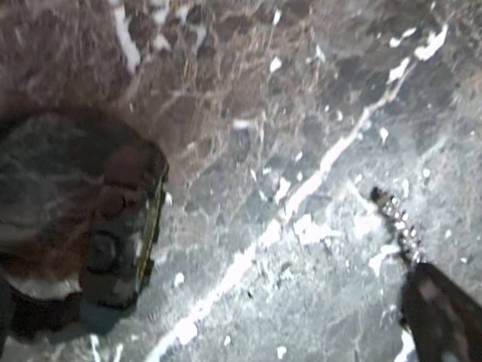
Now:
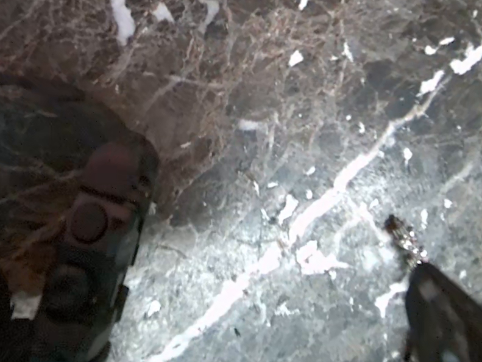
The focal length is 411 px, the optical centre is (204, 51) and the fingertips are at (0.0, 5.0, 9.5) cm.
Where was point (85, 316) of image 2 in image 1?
[114, 269]
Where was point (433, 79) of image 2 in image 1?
[400, 66]
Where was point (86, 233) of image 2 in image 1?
[109, 211]
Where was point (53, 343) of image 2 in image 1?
[96, 293]
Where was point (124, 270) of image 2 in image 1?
[147, 244]
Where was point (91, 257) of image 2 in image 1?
[115, 228]
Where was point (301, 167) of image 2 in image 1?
[290, 154]
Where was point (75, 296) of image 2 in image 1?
[106, 256]
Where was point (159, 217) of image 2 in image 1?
[176, 206]
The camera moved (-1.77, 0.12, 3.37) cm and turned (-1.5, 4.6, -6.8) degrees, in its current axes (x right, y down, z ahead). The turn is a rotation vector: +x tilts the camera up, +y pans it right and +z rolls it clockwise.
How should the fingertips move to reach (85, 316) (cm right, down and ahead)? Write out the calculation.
Same point in image 1: (114, 269)
Lens distortion: small
With the camera's turn undone = (114, 269) rotated by (1.5, -4.6, 6.8) degrees = (55, 246)
Disparity in y = 246 - 316 = -70 px
Pixels from centre = 246 - 51 = 195 px
Depth = (focal length * move down - pixels from centre * move ahead) / disparity = (411 * 0.12 - 195 * 3.37) / (-70) = (49.32 - 657.15) / (-70) = -607.83 / (-70) = 8.7 cm
Right of the camera: about -2.5 cm
Down from the camera: about 5.3 cm
Offset = (right, down, depth) - fingertips = (-2.5, 5.3, 8.7) - (0.0, 5.0, 9.5) = (-2.5, 0.3, -0.8) cm
Is that point where the fingertips would close? maybe
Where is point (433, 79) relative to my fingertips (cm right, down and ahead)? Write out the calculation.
Same point in image 1: (400, 66)
Lens distortion: small
With the camera's turn undone = (400, 66) rotated by (1.5, -4.6, 6.8) degrees = (358, 75)
Disparity in x = 358 - 433 = -75 px
Pixels from centre = 358 - 204 = 154 px
Depth = (focal length * move right - pixels from centre * move ahead) / disparity = (411 * (-1.77) - 154 * 3.37) / (-75) = (-727.47 - 518.98) / (-75) = -1246.45 / (-75) = 16.6 cm
Right of the camera = (x - centre x) * depth / focal length = (433 - 204) * 16.6 / 411 = 9.2 cm
Down from the camera = (y - centre y) * depth / focal length = (79 - 51) * 16.6 / 411 = 1.1 cm
Offset = (right, down, depth) - fingertips = (9.2, 1.1, 16.6) - (0.0, 5.0, 9.5) = (9.2, -3.9, 7.1) cm
Is that point where the fingertips would close? no
